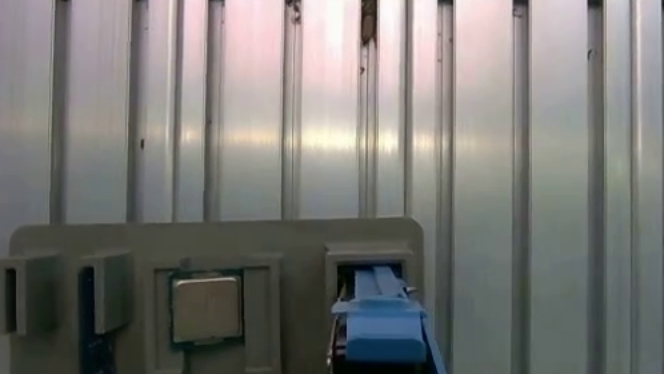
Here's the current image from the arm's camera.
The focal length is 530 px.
Distance of the square silver processor chip from the lens in millimetres?
253 mm.
How wide should I open the fingers to get around the square silver processor chip in millimetres?
32 mm.
